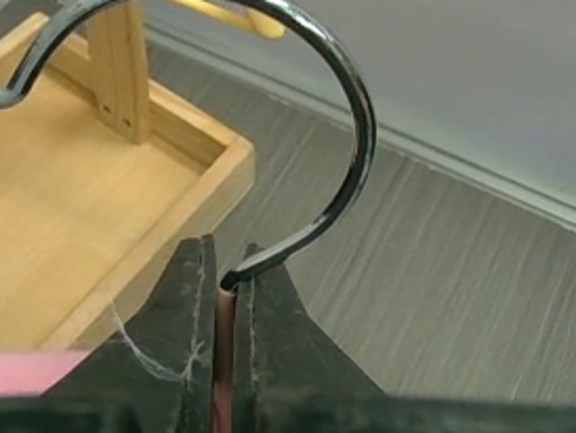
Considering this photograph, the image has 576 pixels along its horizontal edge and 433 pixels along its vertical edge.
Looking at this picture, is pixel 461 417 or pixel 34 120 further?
pixel 34 120

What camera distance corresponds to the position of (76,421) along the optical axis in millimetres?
34

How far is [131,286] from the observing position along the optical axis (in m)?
0.569

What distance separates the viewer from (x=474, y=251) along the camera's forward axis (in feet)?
2.125

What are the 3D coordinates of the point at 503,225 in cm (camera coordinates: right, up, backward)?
(16.8, -0.7, -66.1)

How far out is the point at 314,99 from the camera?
29.08 inches

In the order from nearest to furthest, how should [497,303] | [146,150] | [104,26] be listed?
[104,26] → [497,303] → [146,150]

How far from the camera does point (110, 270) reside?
56.4 centimetres

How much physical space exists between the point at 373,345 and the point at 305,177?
151 mm

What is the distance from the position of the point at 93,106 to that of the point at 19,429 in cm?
68.6

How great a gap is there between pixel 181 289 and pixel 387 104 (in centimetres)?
65.5

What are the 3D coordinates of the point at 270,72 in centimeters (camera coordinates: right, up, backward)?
(-1.7, 13.5, -76.5)

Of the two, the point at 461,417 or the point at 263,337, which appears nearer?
the point at 461,417

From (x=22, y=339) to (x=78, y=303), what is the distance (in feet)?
0.212

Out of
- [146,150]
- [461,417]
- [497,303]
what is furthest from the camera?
[146,150]

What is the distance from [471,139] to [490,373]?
230mm

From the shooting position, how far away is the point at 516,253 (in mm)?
649

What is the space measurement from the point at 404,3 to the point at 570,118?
16.1cm

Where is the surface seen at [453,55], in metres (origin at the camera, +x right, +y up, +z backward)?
(0.133, 0.131, -0.672)

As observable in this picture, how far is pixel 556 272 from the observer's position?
25.25 inches

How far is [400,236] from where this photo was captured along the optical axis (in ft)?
2.136

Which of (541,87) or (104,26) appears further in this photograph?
(541,87)

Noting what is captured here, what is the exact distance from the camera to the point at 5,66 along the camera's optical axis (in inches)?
26.49
